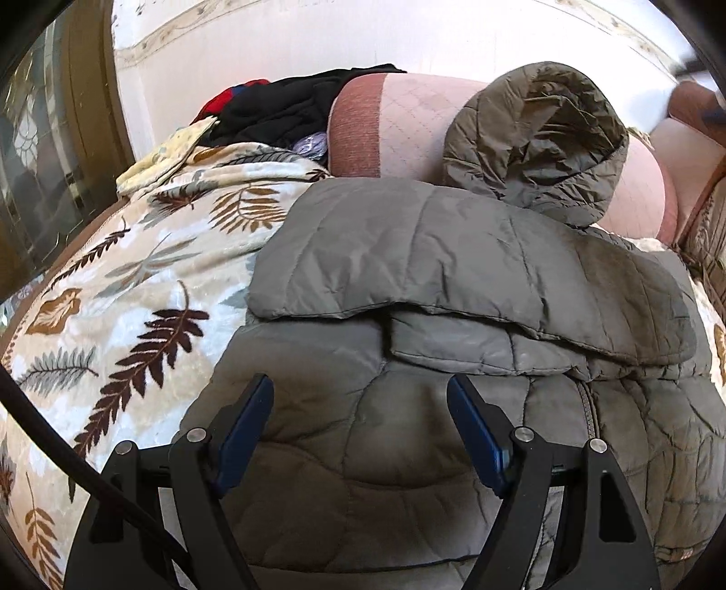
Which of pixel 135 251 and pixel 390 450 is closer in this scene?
pixel 390 450

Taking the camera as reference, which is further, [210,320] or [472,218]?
[210,320]

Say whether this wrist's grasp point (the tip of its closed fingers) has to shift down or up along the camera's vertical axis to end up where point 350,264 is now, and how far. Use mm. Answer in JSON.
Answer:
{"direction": "up", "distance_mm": 59}

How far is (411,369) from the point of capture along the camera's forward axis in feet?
0.510

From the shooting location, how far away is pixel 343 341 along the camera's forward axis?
0.557 feet

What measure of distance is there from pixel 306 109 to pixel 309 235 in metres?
0.463

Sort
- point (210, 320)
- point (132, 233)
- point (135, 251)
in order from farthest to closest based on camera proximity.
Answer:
1. point (132, 233)
2. point (135, 251)
3. point (210, 320)

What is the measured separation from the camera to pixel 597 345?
0.132 m

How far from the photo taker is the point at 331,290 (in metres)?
0.165

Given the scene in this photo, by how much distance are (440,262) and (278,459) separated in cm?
14.0

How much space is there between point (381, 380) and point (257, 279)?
111 millimetres

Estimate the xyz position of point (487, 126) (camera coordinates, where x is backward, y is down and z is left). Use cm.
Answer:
(-26.3, -21.3, -15.2)

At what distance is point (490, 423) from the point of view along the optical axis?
0.078 metres

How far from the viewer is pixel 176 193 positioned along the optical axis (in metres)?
0.400

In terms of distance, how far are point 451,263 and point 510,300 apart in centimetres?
4.1

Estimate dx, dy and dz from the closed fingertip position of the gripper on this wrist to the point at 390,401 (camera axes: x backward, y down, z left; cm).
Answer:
(-1.2, 1.8, -1.6)

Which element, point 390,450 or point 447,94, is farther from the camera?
point 447,94

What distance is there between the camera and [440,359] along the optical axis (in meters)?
0.149

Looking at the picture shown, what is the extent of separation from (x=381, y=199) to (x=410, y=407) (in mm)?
160

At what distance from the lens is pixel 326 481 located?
4.48 inches

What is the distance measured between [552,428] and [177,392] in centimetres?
25.7

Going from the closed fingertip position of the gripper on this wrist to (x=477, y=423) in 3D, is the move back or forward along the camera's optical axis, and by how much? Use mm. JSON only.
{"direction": "back", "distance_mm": 49}

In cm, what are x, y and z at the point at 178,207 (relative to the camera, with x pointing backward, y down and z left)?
(-38.6, -16.6, 31.6)

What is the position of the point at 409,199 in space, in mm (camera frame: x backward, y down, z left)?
(-208, -82, -38)

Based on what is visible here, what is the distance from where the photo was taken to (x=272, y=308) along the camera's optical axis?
0.563ft

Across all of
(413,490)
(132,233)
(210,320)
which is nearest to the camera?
(413,490)

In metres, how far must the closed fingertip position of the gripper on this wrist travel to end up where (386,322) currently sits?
0.044
